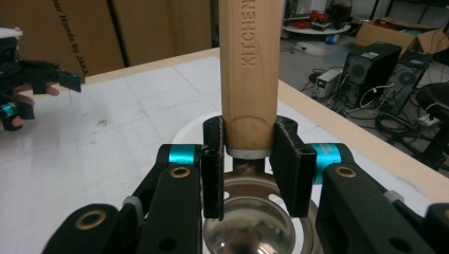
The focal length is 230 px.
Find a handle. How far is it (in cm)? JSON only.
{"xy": [250, 17], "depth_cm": 8.8}
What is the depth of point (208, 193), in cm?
7.6
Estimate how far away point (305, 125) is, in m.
0.413
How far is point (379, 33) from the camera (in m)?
2.029
